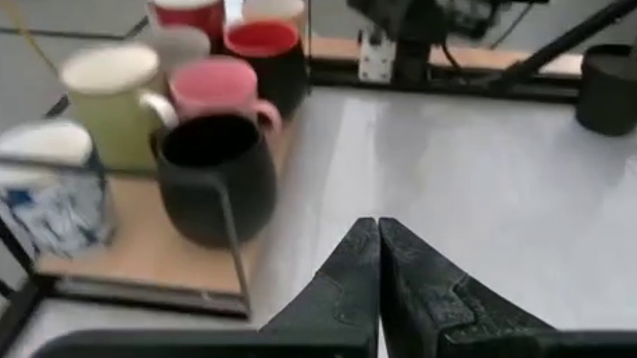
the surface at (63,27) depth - 2751 mm
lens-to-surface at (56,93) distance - 2284 mm
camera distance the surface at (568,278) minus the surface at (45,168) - 122 mm
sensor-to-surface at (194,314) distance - 435 mm
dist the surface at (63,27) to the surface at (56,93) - 720 mm
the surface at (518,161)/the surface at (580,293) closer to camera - the surface at (580,293)
